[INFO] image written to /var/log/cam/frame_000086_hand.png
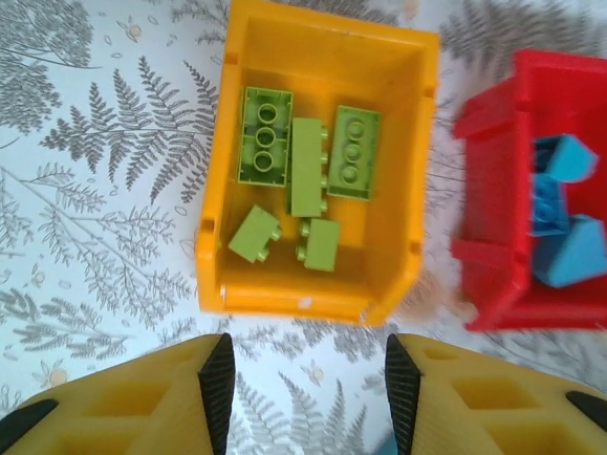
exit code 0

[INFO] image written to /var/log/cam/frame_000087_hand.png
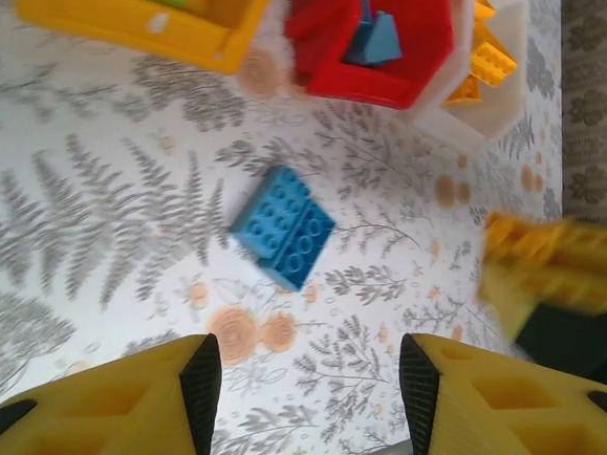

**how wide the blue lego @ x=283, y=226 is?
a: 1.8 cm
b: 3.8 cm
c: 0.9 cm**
b: 3.8 cm

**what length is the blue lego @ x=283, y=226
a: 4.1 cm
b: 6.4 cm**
b: 6.4 cm

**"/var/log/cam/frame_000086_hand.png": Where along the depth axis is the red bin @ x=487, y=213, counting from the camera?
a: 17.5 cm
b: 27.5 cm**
b: 27.5 cm

